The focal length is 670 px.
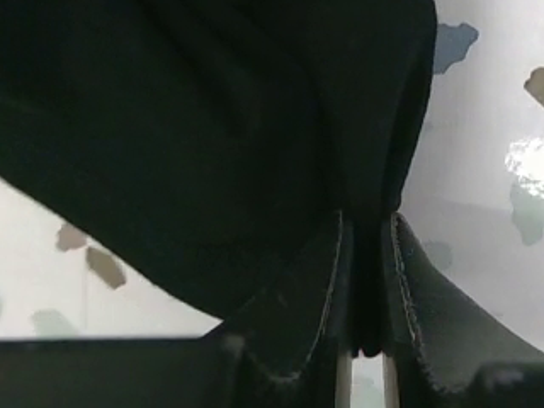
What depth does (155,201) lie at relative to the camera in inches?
6.67

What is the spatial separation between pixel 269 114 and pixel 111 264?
70 mm

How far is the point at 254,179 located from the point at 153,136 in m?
0.025

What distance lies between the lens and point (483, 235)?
167mm

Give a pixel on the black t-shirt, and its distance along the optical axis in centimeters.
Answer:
(124, 38), 15.3 centimeters

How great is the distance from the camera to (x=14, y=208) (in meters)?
0.196

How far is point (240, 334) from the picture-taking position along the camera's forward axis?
0.084 meters

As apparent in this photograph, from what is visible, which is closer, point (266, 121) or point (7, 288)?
point (266, 121)

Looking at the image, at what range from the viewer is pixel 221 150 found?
15.5cm

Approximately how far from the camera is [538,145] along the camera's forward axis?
6.13 inches

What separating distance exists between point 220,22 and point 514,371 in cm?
13.0

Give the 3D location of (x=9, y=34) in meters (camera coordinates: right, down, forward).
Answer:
(-0.058, -0.038, 0.157)

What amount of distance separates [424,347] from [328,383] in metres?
0.012

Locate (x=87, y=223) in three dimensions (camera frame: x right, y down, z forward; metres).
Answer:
(-0.047, 0.005, 0.183)

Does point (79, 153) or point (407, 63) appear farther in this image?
point (79, 153)

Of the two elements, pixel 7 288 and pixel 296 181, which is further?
pixel 7 288

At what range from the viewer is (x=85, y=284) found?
199mm

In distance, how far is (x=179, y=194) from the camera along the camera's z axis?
0.542 ft
